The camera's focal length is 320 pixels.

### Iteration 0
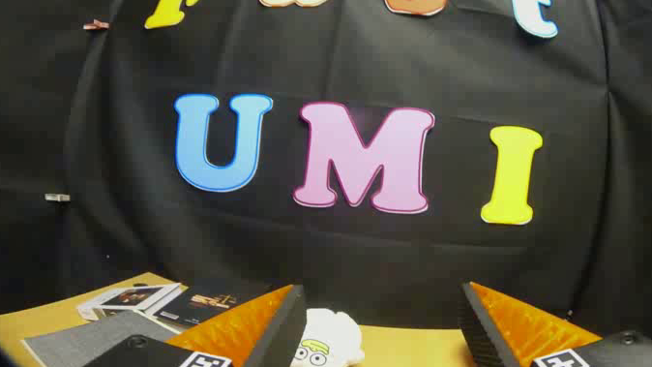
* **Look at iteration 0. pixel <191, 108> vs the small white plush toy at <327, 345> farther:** Pixel <191, 108>.

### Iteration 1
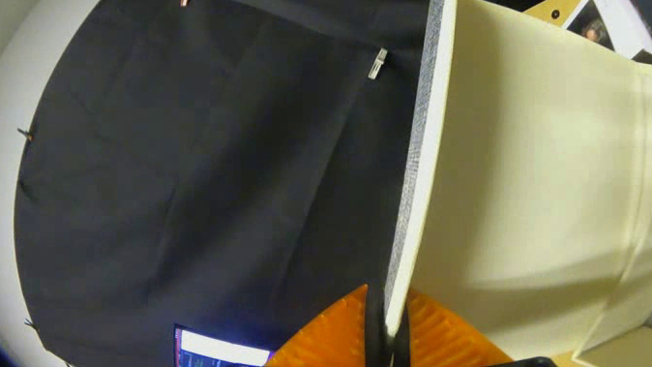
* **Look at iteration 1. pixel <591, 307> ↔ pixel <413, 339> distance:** 16.4 centimetres.
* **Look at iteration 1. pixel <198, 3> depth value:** 78.1 centimetres.
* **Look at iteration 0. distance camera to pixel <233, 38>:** 84.5 centimetres.
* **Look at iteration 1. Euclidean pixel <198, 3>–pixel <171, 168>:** 57.6 centimetres.
